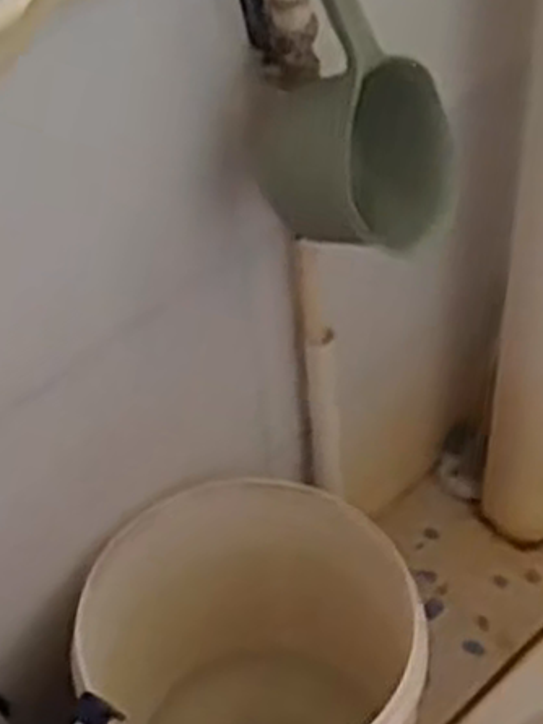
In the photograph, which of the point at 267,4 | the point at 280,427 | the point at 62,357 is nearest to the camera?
the point at 267,4

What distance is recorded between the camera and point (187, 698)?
4.189 ft

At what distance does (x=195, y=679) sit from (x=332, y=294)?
0.436 m

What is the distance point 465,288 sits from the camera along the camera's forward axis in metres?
1.368

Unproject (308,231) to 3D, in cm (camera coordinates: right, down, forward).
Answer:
(2.7, -9.3, 89.9)

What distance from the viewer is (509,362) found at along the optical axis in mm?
1334

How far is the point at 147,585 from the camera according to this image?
1.176 metres

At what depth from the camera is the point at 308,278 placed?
111.4cm

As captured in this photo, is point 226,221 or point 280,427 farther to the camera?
point 280,427

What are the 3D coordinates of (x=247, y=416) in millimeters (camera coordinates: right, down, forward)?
(-22, 52, 1159)

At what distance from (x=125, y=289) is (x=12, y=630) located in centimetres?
33.5

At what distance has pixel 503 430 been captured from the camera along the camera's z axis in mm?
1412

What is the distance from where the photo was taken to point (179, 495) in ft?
3.799

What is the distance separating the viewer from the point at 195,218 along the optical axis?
0.997 m

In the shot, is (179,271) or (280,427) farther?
(280,427)

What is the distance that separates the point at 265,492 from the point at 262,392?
0.367 ft

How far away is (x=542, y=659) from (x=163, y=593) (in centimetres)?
47.9

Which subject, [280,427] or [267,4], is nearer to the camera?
[267,4]

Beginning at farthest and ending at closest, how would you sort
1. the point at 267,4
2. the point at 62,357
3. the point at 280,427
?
the point at 280,427, the point at 62,357, the point at 267,4

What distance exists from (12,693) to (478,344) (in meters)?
0.687

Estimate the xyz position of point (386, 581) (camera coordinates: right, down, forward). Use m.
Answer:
(0.122, 0.236, 1.304)

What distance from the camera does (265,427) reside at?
1189 millimetres

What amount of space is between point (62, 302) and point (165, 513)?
285mm
